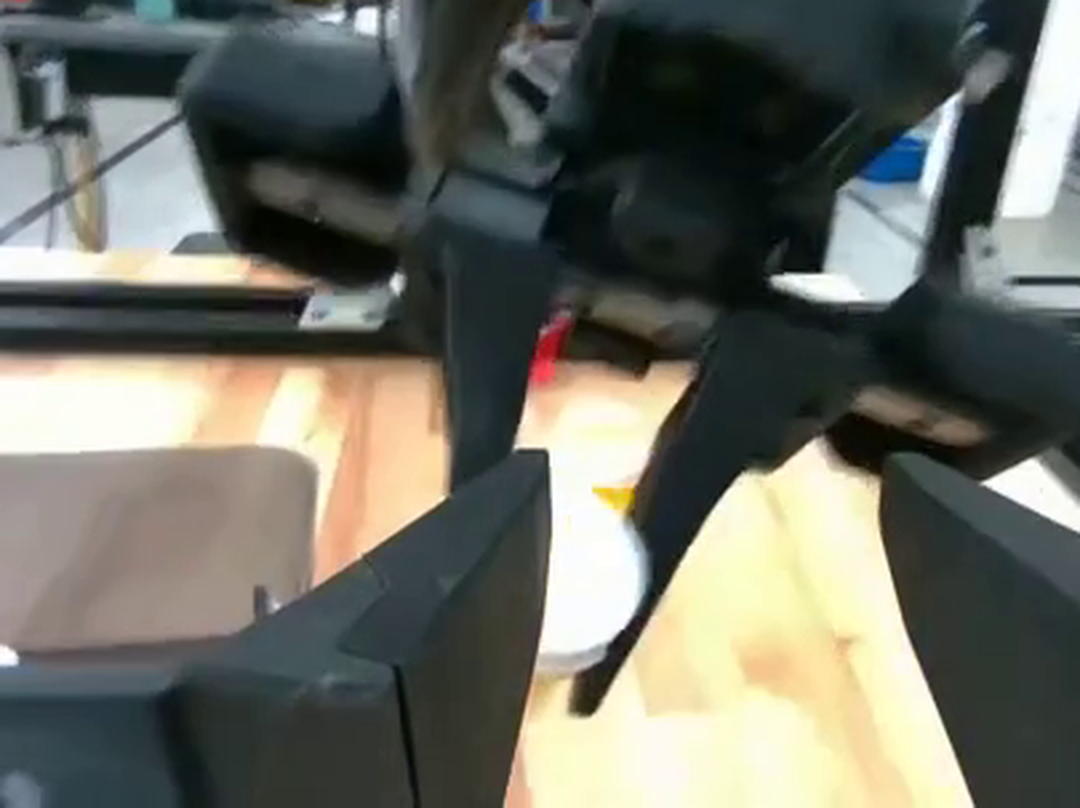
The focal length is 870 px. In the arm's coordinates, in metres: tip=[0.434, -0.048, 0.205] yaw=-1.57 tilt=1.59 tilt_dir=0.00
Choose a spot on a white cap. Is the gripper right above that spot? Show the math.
White cap: pixel (580, 596)
Where the gripper would land: below the image
Gap right in the image ≈ -0.017 m
Gap up in the image ≈ 0.017 m
Image right, in the arm's axes = (cos(yaw), sin(yaw)) = (cos(-1.57), sin(-1.57)) = (0.001, -1.000)
Image up, in the arm's axes = (-sin(yaw), cos(yaw)) = (1.000, 0.001)
Move = gap right · image right + gap up · image up = -0.017 · (0.001, -1.000) + 0.017 · (1.000, 0.001) = (0.017, 0.017) m
New position = tip + move = (0.434, -0.048) + (0.017, 0.017) = (0.451, -0.031) m
Distance to move = √(0.017² + 0.017²) = 0.024 m
Lined up (within 0.02 m)? 0.024 ≥ 0.02, so no
